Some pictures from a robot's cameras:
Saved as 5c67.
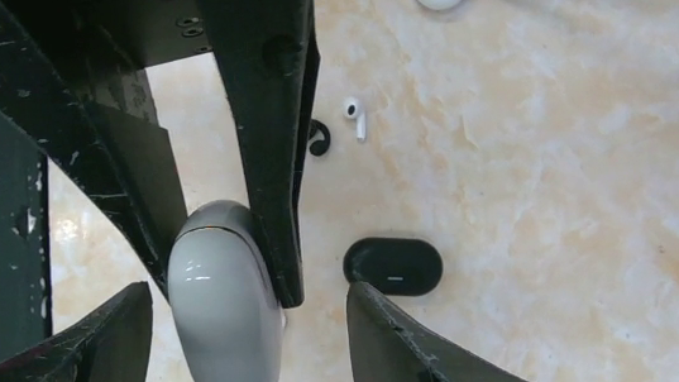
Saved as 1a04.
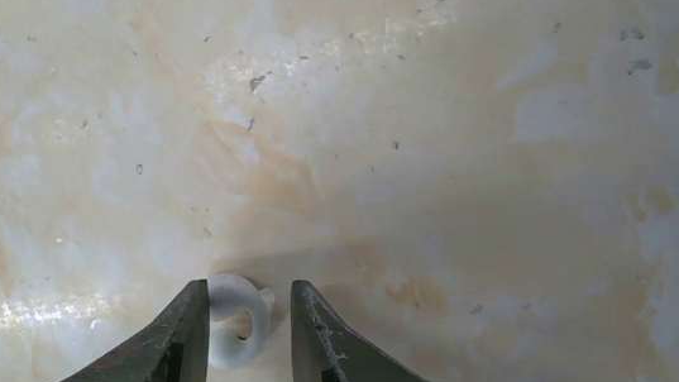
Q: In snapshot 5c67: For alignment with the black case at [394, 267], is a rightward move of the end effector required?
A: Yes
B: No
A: A
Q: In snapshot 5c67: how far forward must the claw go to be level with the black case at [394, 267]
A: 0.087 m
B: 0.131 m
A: B
